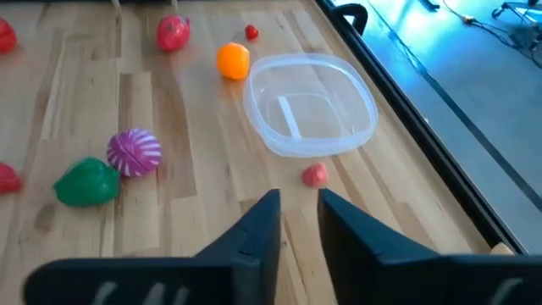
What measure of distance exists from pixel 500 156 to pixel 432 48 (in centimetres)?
109.7

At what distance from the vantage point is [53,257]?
10.31 inches

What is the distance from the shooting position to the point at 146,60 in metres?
0.441

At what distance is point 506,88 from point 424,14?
1.055 meters

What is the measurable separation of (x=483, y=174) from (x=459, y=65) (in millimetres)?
1068

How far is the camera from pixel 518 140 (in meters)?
1.769

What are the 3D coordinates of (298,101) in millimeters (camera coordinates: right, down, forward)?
(32, -83, 429)

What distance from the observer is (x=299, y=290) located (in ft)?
0.906

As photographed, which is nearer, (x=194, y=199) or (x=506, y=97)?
(x=194, y=199)

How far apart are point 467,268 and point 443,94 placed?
227.4cm

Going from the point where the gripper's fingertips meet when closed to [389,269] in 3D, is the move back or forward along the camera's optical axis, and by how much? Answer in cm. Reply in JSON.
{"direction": "back", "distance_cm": 5.6}

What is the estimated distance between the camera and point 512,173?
1.598 metres

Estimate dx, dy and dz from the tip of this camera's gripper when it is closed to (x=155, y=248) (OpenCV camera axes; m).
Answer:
(-0.136, 0.077, 0.171)

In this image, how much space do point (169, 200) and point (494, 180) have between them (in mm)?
1834

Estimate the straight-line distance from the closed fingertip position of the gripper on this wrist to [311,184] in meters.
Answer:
0.232

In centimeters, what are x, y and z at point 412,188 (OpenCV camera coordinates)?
(17.5, 4.4, 35.8)

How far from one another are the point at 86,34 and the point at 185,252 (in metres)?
0.420

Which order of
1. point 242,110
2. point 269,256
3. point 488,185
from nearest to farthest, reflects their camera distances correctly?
point 269,256 < point 242,110 < point 488,185

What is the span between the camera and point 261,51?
49.3 cm

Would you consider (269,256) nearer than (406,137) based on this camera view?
Yes

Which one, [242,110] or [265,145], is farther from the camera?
[242,110]

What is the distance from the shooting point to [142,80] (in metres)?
0.414

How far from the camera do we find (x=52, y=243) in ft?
0.883

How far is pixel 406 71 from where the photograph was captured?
206.1cm

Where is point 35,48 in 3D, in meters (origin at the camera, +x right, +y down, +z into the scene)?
(-0.377, -0.166, 0.426)

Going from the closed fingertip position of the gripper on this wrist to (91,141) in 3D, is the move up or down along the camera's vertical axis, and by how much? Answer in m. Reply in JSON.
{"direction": "up", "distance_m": 0.035}

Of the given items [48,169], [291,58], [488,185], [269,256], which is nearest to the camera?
[269,256]
